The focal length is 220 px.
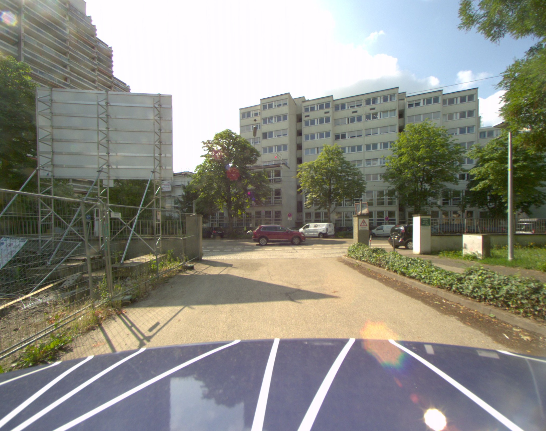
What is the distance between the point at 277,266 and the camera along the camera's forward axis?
9.41 m

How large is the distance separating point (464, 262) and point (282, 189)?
29.3 meters

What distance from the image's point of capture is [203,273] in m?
7.69

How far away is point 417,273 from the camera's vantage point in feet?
17.2

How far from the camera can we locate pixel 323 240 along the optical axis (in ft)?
88.4

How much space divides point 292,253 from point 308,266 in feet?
17.7

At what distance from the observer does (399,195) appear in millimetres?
37787

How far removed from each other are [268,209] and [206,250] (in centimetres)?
2299

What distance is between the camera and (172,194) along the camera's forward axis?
1744 inches

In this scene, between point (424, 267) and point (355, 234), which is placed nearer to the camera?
point (424, 267)

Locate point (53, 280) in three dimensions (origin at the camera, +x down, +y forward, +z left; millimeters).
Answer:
(1771, 6081, 5941)

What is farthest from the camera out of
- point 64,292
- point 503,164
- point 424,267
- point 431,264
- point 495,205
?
point 495,205

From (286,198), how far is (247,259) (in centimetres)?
2749

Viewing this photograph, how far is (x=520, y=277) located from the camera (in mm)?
6317

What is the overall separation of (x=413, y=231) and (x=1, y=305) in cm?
1670

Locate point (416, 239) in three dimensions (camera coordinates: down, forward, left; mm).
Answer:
(1438, 13053, -8572)

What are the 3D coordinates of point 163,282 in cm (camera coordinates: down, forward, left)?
(196, 650, 319)

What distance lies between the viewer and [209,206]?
104 ft

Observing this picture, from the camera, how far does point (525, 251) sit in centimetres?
964

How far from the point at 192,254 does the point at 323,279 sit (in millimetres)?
5517

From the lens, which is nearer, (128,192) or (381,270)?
(381,270)

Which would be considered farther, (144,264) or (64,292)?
(144,264)

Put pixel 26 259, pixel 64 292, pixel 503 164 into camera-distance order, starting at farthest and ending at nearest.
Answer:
pixel 503 164 > pixel 26 259 > pixel 64 292
